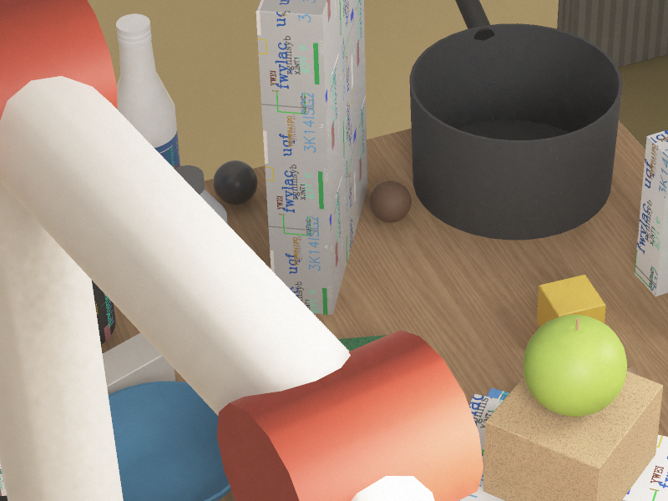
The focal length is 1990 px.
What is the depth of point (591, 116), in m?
1.960
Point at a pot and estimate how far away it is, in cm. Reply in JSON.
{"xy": [513, 104], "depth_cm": 200.5}
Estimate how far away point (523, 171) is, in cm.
181.8
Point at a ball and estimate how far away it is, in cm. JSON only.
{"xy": [235, 182], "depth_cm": 189.5}
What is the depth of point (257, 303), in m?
1.000
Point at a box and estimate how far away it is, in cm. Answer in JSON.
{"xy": [571, 446], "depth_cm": 146.1}
